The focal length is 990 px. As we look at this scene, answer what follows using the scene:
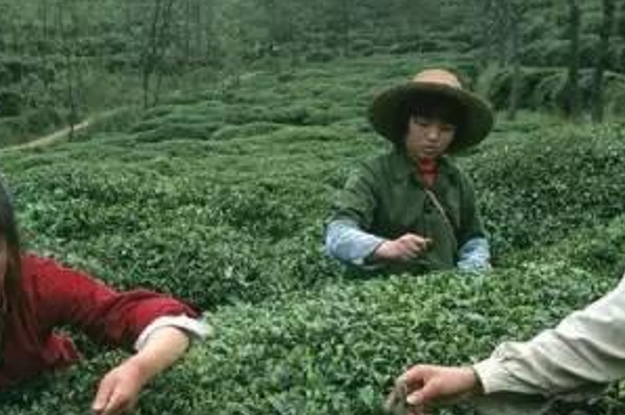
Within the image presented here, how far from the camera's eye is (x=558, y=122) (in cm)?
2540

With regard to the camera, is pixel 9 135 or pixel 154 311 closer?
pixel 154 311

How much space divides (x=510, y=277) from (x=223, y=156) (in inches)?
806

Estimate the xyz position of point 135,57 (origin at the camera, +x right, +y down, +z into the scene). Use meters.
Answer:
(-8.24, -6.98, 45.74)

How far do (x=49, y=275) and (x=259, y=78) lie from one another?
143ft

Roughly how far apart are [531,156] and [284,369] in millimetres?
8323

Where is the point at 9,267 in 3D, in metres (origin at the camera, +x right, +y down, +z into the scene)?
(-0.87, 0.17, 2.78)

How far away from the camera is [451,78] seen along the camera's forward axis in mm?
4644

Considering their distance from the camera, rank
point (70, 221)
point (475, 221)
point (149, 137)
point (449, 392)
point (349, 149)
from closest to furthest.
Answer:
point (449, 392), point (475, 221), point (70, 221), point (349, 149), point (149, 137)

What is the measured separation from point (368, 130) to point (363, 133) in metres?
0.37

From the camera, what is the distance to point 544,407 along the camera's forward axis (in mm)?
2831

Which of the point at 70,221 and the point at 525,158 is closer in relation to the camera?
the point at 70,221

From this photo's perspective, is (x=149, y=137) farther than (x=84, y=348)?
Yes

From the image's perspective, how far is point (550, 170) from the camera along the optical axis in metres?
10.9

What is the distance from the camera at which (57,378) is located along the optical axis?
3104 millimetres

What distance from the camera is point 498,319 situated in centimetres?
396

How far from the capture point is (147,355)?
2.74 metres

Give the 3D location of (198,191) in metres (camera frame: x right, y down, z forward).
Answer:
(-1.25, -0.17, 10.82)

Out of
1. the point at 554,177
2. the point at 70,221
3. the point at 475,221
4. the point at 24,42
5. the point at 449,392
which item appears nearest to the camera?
the point at 449,392

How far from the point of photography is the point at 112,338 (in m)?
2.95

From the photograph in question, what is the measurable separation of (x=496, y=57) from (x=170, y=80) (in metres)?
14.6

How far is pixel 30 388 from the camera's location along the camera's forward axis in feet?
10.0

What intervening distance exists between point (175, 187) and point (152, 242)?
371 cm
